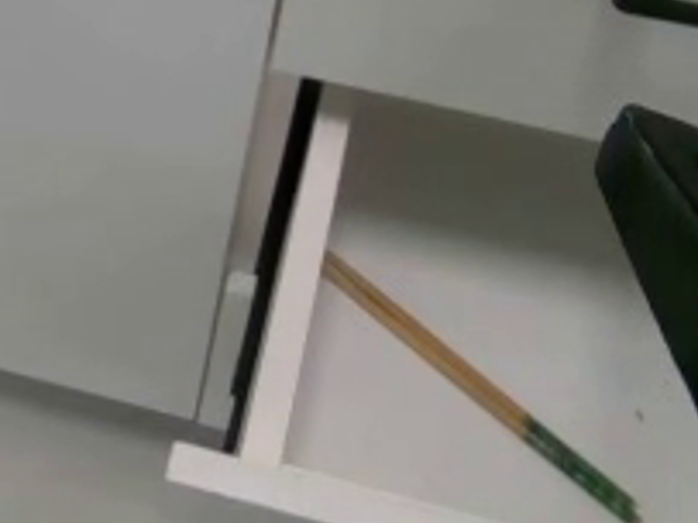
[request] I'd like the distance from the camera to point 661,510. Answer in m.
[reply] 0.675
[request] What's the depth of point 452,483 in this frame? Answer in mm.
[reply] 664
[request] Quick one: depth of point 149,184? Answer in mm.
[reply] 647
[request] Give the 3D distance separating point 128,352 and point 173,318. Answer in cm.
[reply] 7.2
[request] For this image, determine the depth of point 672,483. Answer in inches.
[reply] 26.9
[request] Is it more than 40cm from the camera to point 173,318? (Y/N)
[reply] Y
